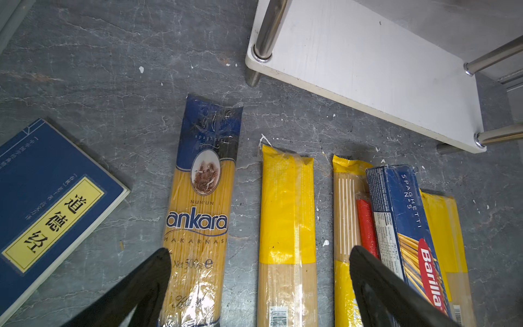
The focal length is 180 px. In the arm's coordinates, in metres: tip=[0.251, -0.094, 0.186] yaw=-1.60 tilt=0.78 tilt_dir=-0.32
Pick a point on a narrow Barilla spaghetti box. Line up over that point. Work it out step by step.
Narrow Barilla spaghetti box: pixel (410, 226)
Spot straight below the gripper: (226, 230)
Gap right in the picture ≈ 0.237 m
Gap up in the picture ≈ 0.003 m
Picture right, in the arm's axes = (cos(yaw), sin(yaw)) = (cos(-1.60), sin(-1.60)) = (-0.029, -1.000)
Picture up, in the arm's axes = (-sin(yaw), cos(yaw)) = (1.000, -0.029)
Move = gap right · picture right + gap up · picture up = 0.237 · (-0.029, -1.000) + 0.003 · (1.000, -0.029) = (-0.004, -0.237) m
New position = tip + move = (0.251, -0.094) + (-0.004, -0.237) = (0.247, -0.331) m
Length of the move = √((-0.004)² + (-0.237)²) = 0.237 m
Lined up before the move (within 0.02 m)? 0.237 ≥ 0.02, so no
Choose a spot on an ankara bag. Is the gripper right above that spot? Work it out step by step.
Ankara bag: pixel (201, 204)
Spot straight below the gripper: (226, 230)
Gap right in the picture ≈ -0.034 m
Gap up in the picture ≈ 0.031 m
Picture right, in the arm's axes = (cos(yaw), sin(yaw)) = (cos(-1.60), sin(-1.60)) = (-0.029, -1.000)
Picture up, in the arm's axes = (-sin(yaw), cos(yaw)) = (1.000, -0.029)
Move = gap right · picture right + gap up · picture up = -0.034 · (-0.029, -1.000) + 0.031 · (1.000, -0.029) = (0.032, 0.033) m
New position = tip + move = (0.251, -0.094) + (0.032, 0.033) = (0.283, -0.061) m
Length of the move = √(0.032² + 0.033²) = 0.046 m
Lined up (within 0.02 m)? 0.046 ≥ 0.02, so no
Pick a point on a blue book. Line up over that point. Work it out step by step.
Blue book: pixel (50, 195)
Spot straight below the gripper: (226, 230)
Gap right in the picture ≈ -0.193 m
Gap up in the picture ≈ 0.039 m
Picture right, in the arm's axes = (cos(yaw), sin(yaw)) = (cos(-1.60), sin(-1.60)) = (-0.029, -1.000)
Picture up, in the arm's axes = (-sin(yaw), cos(yaw)) = (1.000, -0.029)
Move = gap right · picture right + gap up · picture up = -0.193 · (-0.029, -1.000) + 0.039 · (1.000, -0.029) = (0.045, 0.192) m
New position = tip + move = (0.251, -0.094) + (0.045, 0.192) = (0.296, 0.098) m
Length of the move = √(0.045² + 0.192²) = 0.197 m
Lined up before the move (within 0.02 m)? 0.197 ≥ 0.02, so no
